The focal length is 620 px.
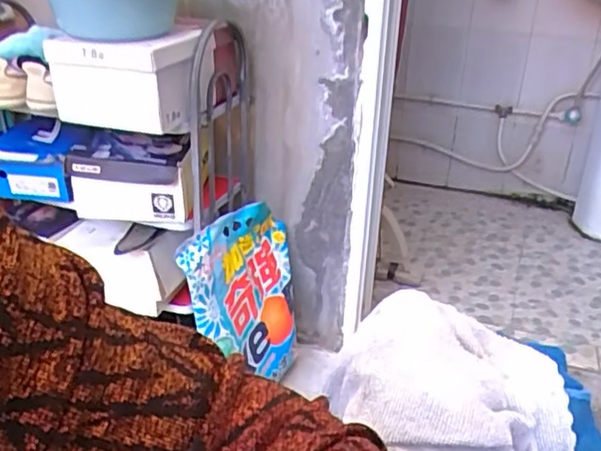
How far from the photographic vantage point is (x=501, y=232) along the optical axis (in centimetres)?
204.6

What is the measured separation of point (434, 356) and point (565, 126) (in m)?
2.083

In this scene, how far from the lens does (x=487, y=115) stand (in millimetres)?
2690

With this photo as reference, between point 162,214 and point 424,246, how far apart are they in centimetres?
113.4

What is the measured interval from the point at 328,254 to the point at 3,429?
1272mm

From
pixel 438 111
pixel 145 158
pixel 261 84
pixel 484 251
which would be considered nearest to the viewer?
pixel 145 158

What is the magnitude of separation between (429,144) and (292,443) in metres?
2.432

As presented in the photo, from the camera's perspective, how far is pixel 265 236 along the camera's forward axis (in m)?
1.419

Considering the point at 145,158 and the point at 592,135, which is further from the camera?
the point at 592,135

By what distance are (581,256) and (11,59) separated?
162.1 centimetres

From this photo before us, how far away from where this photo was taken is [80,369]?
19.8 centimetres

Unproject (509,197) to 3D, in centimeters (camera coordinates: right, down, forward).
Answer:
(82.3, -11.0, 243.3)

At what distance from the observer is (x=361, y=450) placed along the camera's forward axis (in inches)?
9.56

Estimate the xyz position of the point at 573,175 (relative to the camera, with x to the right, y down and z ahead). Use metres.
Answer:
(1.020, -0.188, 2.311)

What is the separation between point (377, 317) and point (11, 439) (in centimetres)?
28.0

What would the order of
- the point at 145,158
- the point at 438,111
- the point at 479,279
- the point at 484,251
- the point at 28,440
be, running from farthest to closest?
1. the point at 438,111
2. the point at 484,251
3. the point at 479,279
4. the point at 145,158
5. the point at 28,440

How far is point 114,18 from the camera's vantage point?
1.000 m

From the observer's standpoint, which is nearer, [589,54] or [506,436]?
[506,436]

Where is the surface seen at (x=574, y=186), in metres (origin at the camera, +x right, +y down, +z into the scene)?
(1.040, -0.147, 2.349)

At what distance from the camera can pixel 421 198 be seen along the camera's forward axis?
2535 millimetres

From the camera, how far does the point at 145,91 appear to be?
101.9 cm

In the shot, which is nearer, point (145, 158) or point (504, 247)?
point (145, 158)

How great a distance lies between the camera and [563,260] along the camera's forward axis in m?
1.868
